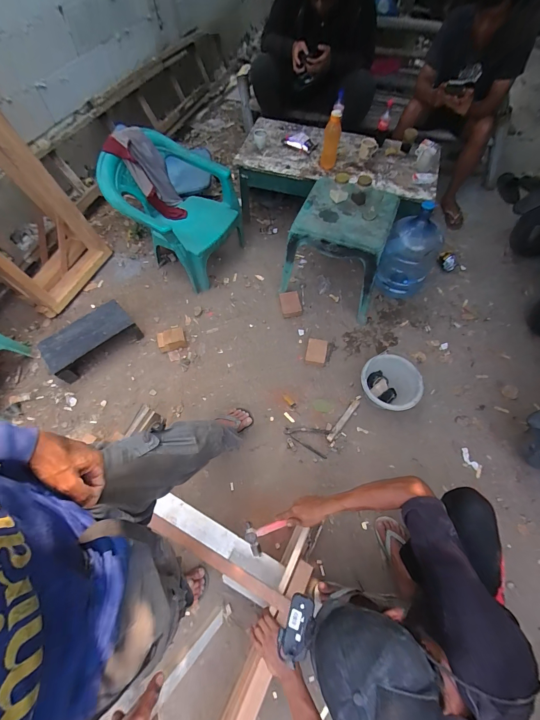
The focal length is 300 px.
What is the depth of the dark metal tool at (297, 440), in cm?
134.9
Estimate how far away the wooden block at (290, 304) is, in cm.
161.8
